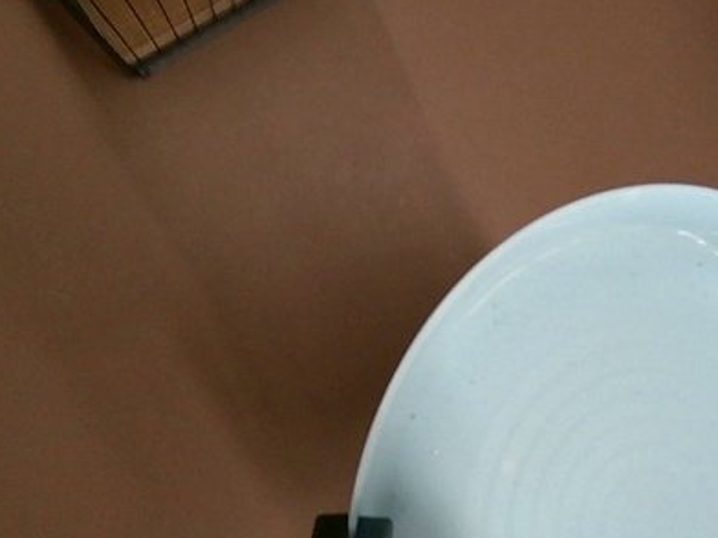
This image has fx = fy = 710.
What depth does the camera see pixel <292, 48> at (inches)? 17.9 in
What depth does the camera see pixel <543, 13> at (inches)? 18.4 in
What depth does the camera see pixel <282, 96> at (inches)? 17.9 in
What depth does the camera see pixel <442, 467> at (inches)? 6.7 in
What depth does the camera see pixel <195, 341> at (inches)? 17.9 in
